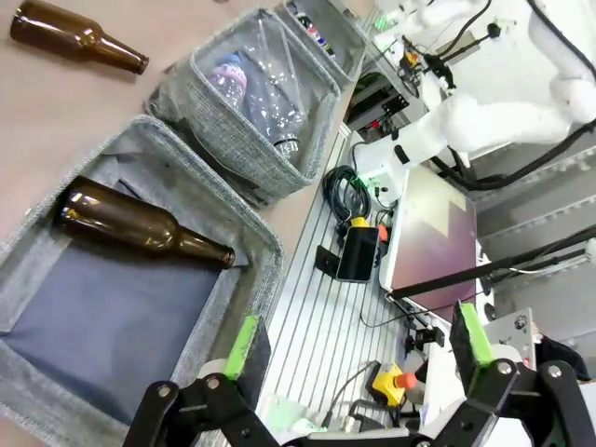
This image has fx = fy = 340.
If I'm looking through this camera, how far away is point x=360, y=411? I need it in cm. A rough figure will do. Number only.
66
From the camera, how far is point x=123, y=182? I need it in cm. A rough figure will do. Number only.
32
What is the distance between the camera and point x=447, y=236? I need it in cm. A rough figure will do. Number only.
103
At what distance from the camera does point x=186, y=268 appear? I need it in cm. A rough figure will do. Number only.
35
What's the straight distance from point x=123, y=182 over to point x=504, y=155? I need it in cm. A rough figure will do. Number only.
384
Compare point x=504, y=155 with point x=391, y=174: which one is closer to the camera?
point x=391, y=174
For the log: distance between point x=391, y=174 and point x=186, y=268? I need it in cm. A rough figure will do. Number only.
71
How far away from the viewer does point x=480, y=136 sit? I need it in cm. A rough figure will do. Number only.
70
